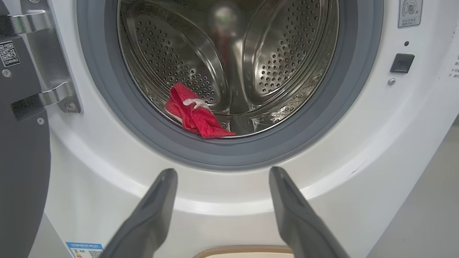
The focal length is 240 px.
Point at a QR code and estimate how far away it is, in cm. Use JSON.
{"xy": [7, 54], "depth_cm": 20.6}
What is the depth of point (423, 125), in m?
0.296
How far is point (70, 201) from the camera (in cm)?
37.4
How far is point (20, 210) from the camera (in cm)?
24.2
